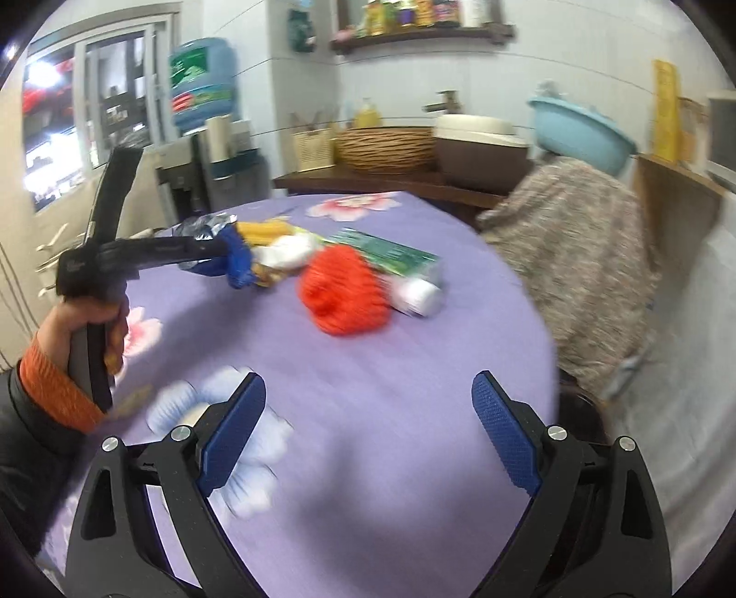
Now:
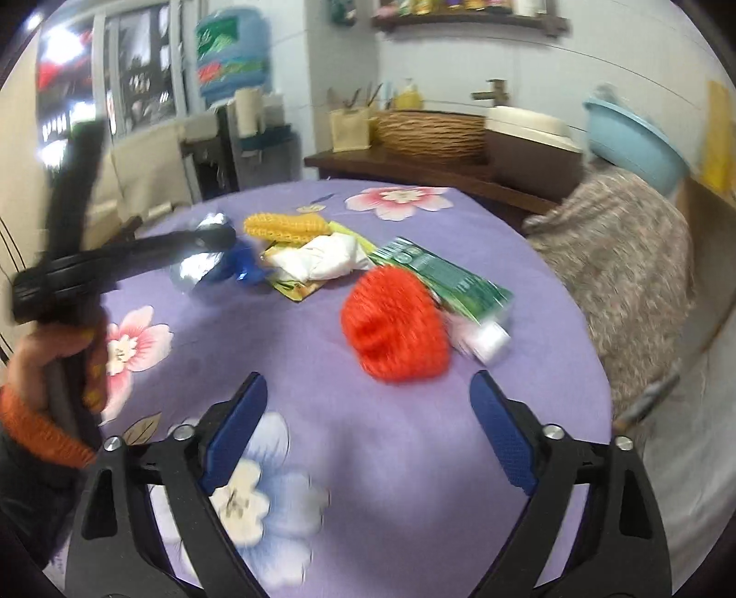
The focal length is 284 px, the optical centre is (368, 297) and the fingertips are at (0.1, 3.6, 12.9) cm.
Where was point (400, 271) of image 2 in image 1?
[342, 247]
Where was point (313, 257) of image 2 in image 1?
[279, 252]
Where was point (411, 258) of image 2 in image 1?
[354, 240]
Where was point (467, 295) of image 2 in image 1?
[397, 260]
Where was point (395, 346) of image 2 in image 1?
[339, 304]
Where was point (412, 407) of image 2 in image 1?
[358, 353]
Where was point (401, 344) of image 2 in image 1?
[344, 302]
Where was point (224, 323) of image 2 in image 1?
[206, 309]
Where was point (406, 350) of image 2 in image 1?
[348, 307]
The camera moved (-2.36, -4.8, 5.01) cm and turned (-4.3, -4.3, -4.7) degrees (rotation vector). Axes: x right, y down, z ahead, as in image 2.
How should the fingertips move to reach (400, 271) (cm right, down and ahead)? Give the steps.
Match in image 1: (342, 247)
Lens distortion: small
Corrected for the turn = (342, 247) rotated by (4.3, 4.3, 4.7) degrees = (368, 224)
Disparity in y = 224 − 271 = -47 px
Pixels from centre = 224 − 297 = -73 px
Depth = (focal length × move down − pixels from centre × move ahead) / disparity = (284 × (-4.8) − (-73) × 5.01) / (-47) = (-1363.2 − (-365.73)) / (-47) = -997.47 / (-47) = 21.2 cm
Right of the camera = (x − centre x) × depth / focal length = (400 − 368) × 21.2 / 284 = 2.4 cm
Down from the camera = (y − centre y) × depth / focal length = (271 − 297) × 21.2 / 284 = -1.9 cm
From the fingertips = (right, down, depth) − fingertips = (2.4, -1.9, 21.2) − (0.1, 3.6, 12.9) = (2.3, -5.5, 8.3) cm
Would closing now pinch that exact spot? no
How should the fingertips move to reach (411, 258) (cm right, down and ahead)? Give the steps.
Match in image 1: (354, 240)
Lens distortion: small
Corrected for the turn = (354, 240) rotated by (4.3, 4.3, 4.7) degrees = (381, 217)
Disparity in y = 217 − 258 = -41 px
Pixels from centre = 217 − 297 = -80 px
Depth = (focal length × move down − pixels from centre × move ahead) / disparity = (284 × (-4.8) − (-80) × 5.01) / (-41) = (-1363.2 − (-400.8)) / (-41) = -962.4 / (-41) = 23.5 cm
Right of the camera = (x − centre x) × depth / focal length = (411 − 368) × 23.5 / 284 = 3.6 cm
Down from the camera = (y − centre y) × depth / focal length = (258 − 297) × 23.5 / 284 = -3.2 cm
From the fingertips = (right, down, depth) − fingertips = (3.6, -3.2, 23.5) − (0.1, 3.6, 12.9) = (3.5, -6.8, 10.6) cm
Would closing now pinch that exact spot? no
